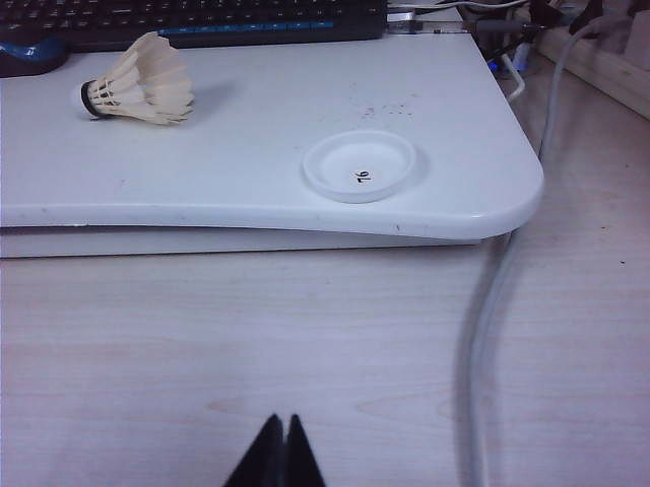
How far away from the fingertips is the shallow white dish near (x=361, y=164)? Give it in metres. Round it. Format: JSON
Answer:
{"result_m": 0.21}
